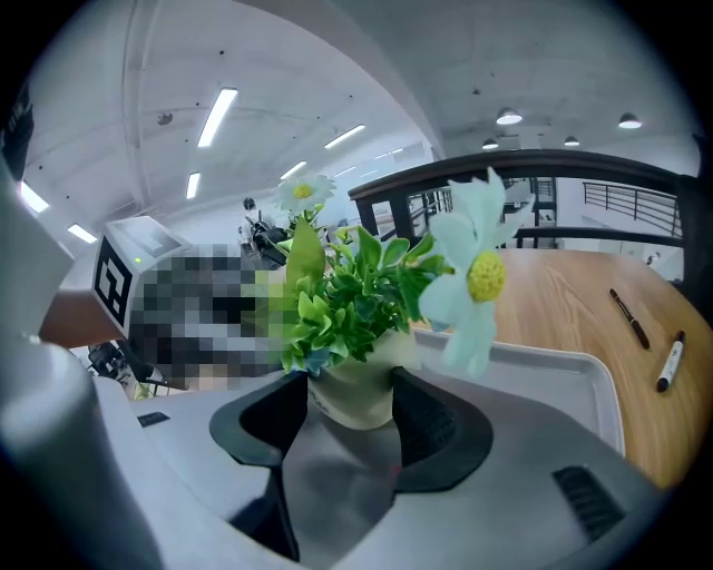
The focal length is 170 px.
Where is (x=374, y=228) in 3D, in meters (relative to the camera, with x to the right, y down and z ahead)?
(0.091, -0.242, 0.683)

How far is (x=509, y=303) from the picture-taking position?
0.206m

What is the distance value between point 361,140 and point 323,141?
47.73 inches

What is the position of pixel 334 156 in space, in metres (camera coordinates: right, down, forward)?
(-0.577, -4.094, 4.520)

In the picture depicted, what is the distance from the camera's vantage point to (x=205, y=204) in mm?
3785

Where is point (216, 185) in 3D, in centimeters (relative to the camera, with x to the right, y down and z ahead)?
(-417.7, -310.3, 386.3)

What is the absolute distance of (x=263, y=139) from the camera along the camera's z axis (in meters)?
3.229

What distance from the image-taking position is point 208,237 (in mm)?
4062

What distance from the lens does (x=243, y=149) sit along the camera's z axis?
3246 millimetres

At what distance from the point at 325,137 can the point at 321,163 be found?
0.847 metres

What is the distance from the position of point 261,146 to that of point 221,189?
1856 mm

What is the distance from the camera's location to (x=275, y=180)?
202.85 inches

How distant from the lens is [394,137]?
11.945 feet

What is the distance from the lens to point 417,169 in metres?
0.456

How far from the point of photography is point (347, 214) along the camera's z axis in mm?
5276

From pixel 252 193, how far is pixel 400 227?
6179 mm
